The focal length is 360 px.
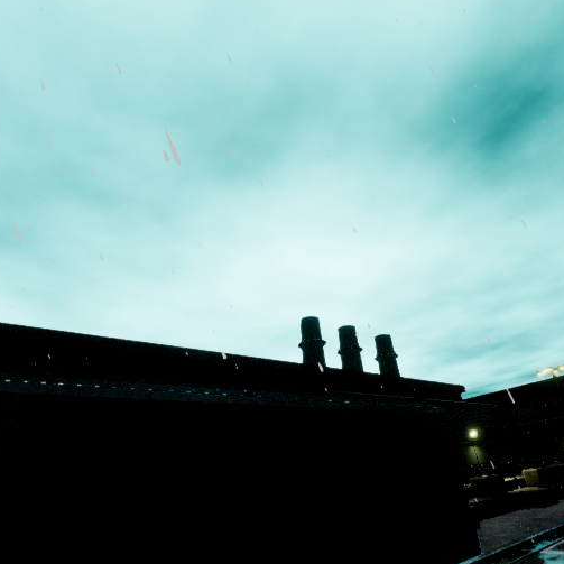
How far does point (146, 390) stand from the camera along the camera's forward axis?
4.32 meters

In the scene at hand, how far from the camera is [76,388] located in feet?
13.0

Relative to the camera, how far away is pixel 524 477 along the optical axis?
68.8 feet

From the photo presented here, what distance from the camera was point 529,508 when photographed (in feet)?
57.8

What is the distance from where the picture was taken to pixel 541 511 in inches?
634

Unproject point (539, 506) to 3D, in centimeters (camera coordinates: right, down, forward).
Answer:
(1392, 1244, 1734)

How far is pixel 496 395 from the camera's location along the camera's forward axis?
4475cm

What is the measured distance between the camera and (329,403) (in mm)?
5790

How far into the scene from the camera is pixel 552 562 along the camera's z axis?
356 inches

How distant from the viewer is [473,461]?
71.5 feet
